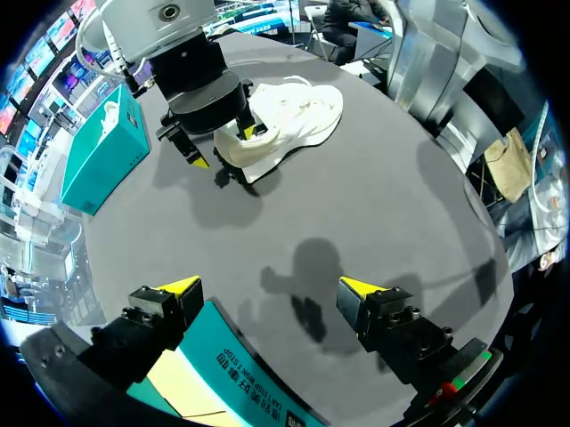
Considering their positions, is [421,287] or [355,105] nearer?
[421,287]

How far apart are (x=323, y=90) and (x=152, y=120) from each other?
516 millimetres

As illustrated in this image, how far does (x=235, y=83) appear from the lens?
130 mm

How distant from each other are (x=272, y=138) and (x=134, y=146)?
368 mm

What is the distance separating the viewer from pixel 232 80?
132mm

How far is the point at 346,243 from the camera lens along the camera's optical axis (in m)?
0.29

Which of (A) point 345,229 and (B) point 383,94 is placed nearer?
(A) point 345,229

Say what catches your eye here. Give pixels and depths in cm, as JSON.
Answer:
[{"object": "teal wall", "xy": [241, 365], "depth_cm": 20.2}, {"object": "shoe", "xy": [294, 110], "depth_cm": 26.7}]

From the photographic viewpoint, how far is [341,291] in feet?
0.34

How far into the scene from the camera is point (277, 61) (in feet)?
1.53

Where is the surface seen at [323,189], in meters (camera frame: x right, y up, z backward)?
(0.077, 0.042, -0.321)

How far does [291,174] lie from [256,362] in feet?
1.11

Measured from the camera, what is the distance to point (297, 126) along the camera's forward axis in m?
0.29

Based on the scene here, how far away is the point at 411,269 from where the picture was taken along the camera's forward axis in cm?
26.0

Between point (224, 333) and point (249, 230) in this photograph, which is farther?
point (249, 230)

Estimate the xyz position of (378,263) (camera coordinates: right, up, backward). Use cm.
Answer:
(16.4, -8.4, -27.2)

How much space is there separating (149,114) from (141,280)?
535 mm

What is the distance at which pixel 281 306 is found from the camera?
0.27 metres
